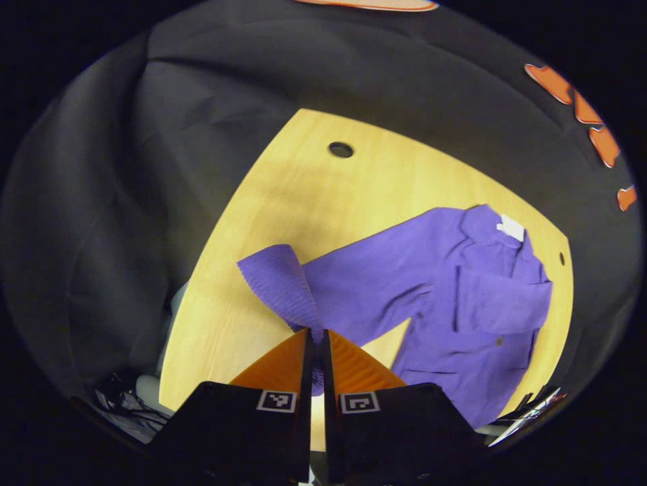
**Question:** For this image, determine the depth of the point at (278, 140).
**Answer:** 42.1 cm.

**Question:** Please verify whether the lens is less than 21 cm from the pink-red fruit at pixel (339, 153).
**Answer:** I don't see the pink-red fruit anywhere in the frame.

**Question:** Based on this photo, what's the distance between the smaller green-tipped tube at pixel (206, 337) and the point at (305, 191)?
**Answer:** No smaller green-tipped tube in view, so I can't say.

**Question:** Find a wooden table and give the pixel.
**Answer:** (305, 202)

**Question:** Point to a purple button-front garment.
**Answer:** (473, 318)

